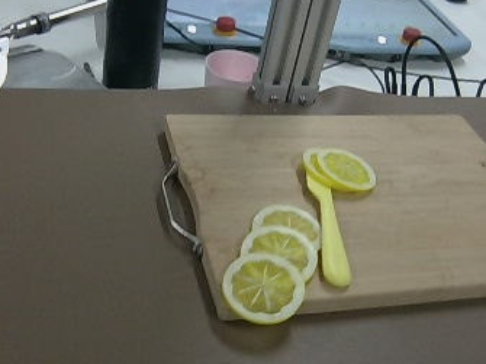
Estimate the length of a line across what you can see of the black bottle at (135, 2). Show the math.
Actual size ≈ 6.7 cm
Edges: (108, 1), (166, 5)
Apparent size = √((166 − 108)² + (5 − 1)²) = 58 px
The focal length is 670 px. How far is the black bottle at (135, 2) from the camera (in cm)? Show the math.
Distance = focal length × actual size ÷ apparent size = 670 × 6.7 ÷ 58 = 77.4 cm
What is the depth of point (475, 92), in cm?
105.0
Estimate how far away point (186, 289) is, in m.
0.494
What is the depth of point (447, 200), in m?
0.606
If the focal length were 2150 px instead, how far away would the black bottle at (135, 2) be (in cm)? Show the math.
Distance = focal length × actual size ÷ apparent size = 2150 × 6.7 ÷ 58 = 248.4 cm
